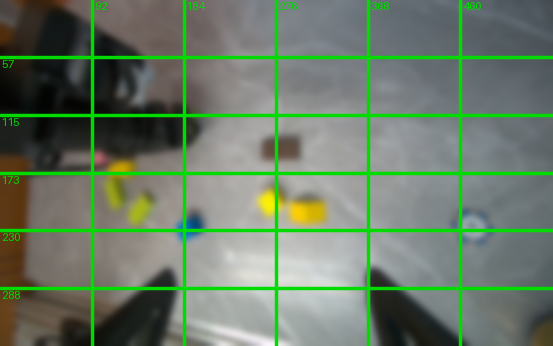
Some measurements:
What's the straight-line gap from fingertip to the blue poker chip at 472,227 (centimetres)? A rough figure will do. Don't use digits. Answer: Thirty centimetres.
